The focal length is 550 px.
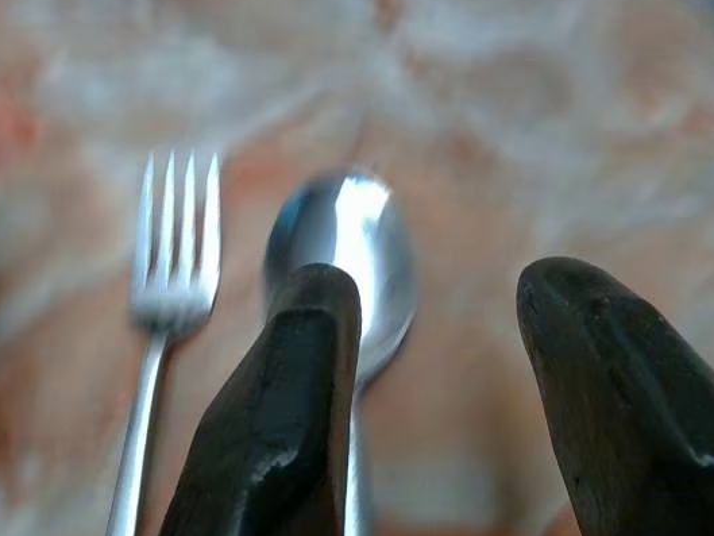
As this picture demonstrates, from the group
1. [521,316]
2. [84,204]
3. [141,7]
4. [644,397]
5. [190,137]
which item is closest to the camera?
[644,397]

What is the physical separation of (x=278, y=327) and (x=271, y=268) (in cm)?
8.6

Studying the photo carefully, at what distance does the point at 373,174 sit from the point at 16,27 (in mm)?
176

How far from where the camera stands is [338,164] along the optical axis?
7.79 inches

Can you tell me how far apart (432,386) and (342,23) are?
0.202 m

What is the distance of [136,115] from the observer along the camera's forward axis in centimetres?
20.5

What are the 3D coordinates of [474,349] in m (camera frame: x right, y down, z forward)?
(0.032, 0.022, 0.149)

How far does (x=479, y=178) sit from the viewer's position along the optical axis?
0.201m

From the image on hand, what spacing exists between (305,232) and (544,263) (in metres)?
0.081

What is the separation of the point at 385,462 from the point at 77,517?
6.7cm

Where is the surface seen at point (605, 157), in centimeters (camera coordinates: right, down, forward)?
(10.0, -4.5, 22.0)

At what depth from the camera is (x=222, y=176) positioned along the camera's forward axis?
7.30 inches

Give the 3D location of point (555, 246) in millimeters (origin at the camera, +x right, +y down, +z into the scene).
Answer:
(66, -7, 182)

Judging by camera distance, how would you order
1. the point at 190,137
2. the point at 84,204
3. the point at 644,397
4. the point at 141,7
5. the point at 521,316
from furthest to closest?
the point at 141,7 > the point at 190,137 > the point at 84,204 > the point at 521,316 > the point at 644,397

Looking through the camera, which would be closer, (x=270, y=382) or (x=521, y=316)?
(x=270, y=382)

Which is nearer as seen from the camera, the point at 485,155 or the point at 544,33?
the point at 485,155

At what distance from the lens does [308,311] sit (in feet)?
0.246

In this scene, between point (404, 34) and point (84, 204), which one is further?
point (404, 34)

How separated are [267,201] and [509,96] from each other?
128 millimetres

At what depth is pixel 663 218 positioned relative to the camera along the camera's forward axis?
0.199 metres

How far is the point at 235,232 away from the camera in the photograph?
168 mm

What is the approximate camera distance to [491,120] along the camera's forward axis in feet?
0.748

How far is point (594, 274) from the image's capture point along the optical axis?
0.087 meters
